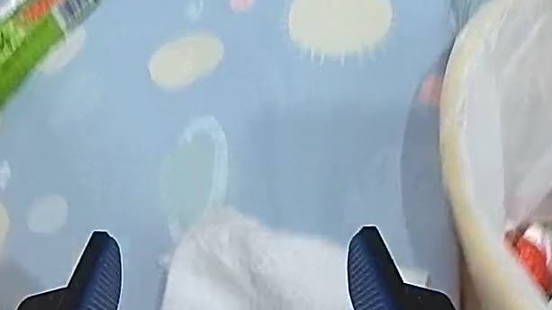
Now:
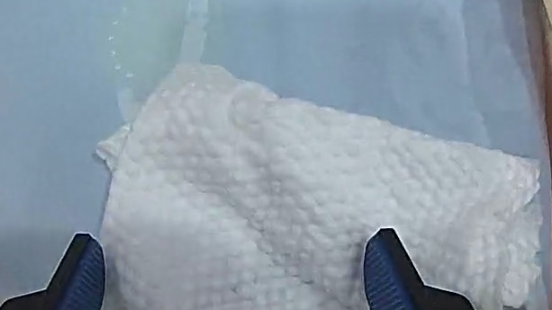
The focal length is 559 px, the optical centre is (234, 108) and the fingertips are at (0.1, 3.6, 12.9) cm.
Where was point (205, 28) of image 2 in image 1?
[227, 177]
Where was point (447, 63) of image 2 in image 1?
[387, 199]
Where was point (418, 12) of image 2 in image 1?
[370, 160]
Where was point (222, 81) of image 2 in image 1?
[239, 217]
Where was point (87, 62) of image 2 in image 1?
[145, 198]
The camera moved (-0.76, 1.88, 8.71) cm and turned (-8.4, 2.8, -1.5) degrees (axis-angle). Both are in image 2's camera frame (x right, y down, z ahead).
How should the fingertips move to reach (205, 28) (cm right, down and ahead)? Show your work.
In image 1: (227, 177)
Lens distortion: small
With the camera's turn undone = (227, 177) rotated by (8.4, -2.8, 1.5) degrees = (199, 94)
Parallax in y = 94 - 28 = 66 px
Pixels from centre = 94 - 108 = -14 px
Depth = (focal length · move down - pixels from centre · move ahead) / parallax = (559 · 1.88 - (-14) · 8.71) / 66 = (1050.92 - (-121.94)) / 66 = 1172.86 / 66 = 17.8 cm
Right of the camera = (x - centre x) · depth / focal length = (205 - 234) · 17.8 / 559 = -0.9 cm
Down from the camera = (y - centre y) · depth / focal length = (28 - 108) · 17.8 / 559 = -2.5 cm
Offset = (right, down, depth) - fingertips = (-0.9, -2.5, 17.8) - (0.1, 3.6, 12.9) = (-1.0, -6.1, 4.9) cm
Between the fingers? no
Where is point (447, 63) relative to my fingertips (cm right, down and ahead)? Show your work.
In image 1: (387, 199)
Lens distortion: large, but it has little effect on this depth
With the camera's turn undone = (387, 199) rotated by (8.4, -2.8, 1.5) degrees = (355, 119)
Parallax in x = 355 - 447 = -92 px
Pixels from centre = 355 - 234 = 121 px
Depth = (focal length · move right - pixels from centre · move ahead) / parallax = (559 · (-0.76) - 121 · 8.71) / (-92) = (-424.84 - 1053.91) / (-92) = -1478.75 / (-92) = 16.1 cm
Right of the camera ≈ 6.5 cm
Down from the camera ≈ -1.4 cm
Offset = (right, down, depth) - fingertips = (6.5, -1.4, 16.1) - (0.1, 3.6, 12.9) = (6.4, -5.0, 3.2) cm
Between the fingers? no
